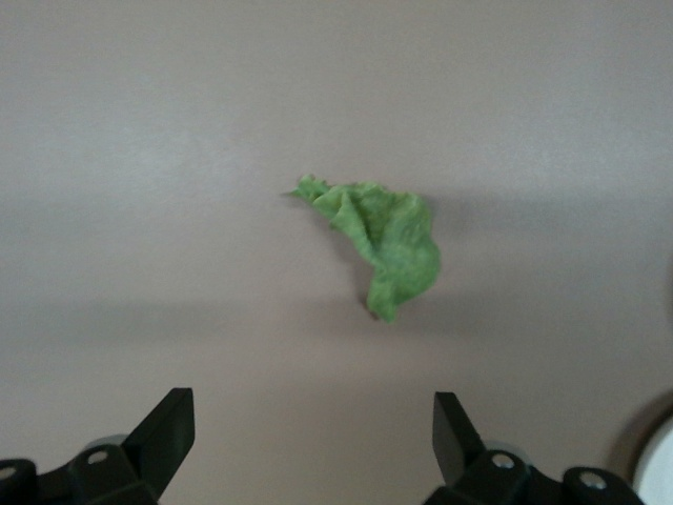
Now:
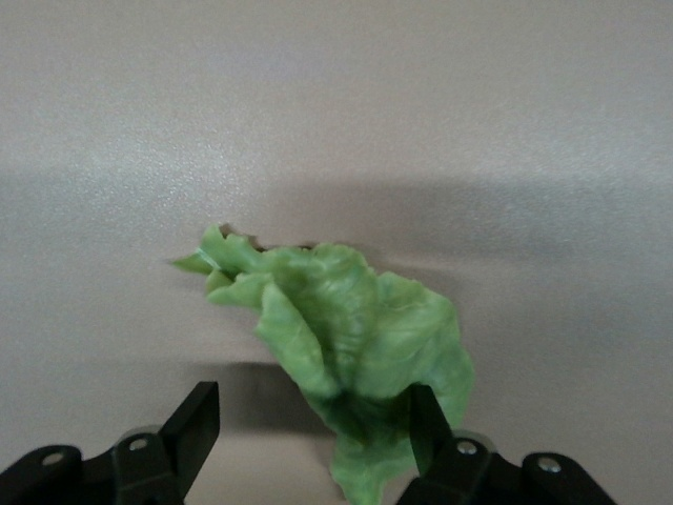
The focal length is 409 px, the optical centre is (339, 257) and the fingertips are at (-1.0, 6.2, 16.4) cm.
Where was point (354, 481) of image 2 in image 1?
[383, 298]
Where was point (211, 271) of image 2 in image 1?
[306, 197]
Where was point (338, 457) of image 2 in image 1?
[369, 285]
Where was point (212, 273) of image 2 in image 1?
[310, 195]
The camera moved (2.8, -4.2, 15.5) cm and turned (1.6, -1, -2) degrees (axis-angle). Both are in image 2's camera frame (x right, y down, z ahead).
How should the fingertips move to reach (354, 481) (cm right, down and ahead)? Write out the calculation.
Match in image 1: (383, 298)
Lens distortion: small
Without the rotation = (383, 298) rotated by (-1.6, 1, 2) degrees = (389, 311)
Disparity in y = 311 - 481 = -170 px
Pixels from centre = 311 - 257 = 54 px
Depth = (focal length * move down - pixels from centre * move ahead) / disparity = (409 * (-4.2) - 54 * 15.5) / (-170) = (-1717.8 - 837) / (-170) = -2554.8 / (-170) = 15.0 cm
Right of the camera = (x - centre x) * depth / focal length = (354 - 339) * 15.0 / 409 = 0.6 cm
Down from the camera = (y - centre y) * depth / focal length = (481 - 257) * 15.0 / 409 = 8.2 cm
From the fingertips = (right, down, depth) - fingertips = (0.6, 8.2, 15.0) - (-1.0, 6.2, 16.4) = (1.6, 2.0, -1.4) cm
Would closing now pinch that exact spot? no
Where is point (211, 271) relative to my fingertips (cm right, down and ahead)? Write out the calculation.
Match in image 1: (306, 197)
Lens distortion: small
Without the rotation = (306, 197) rotated by (-1.6, 1, 2) degrees = (315, 208)
Disparity in x = 315 - 211 = 104 px
Pixels from centre = 315 - 339 = -24 px
Depth = (focal length * move right - pixels from centre * move ahead) / disparity = (409 * 2.8 - (-24) * 15.5) / 104 = (1145.2 - (-372)) / 104 = 1517.2 / 104 = 14.6 cm
Right of the camera = (x - centre x) * depth / focal length = (211 - 339) * 14.6 / 409 = -4.6 cm
Down from the camera = (y - centre y) * depth / focal length = (271 - 257) * 14.6 / 409 = 0.5 cm
From the fingertips = (right, down, depth) - fingertips = (-4.6, 0.5, 14.6) - (-1.0, 6.2, 16.4) = (-3.6, -5.7, -1.8) cm
Would closing now pinch that exact spot? no
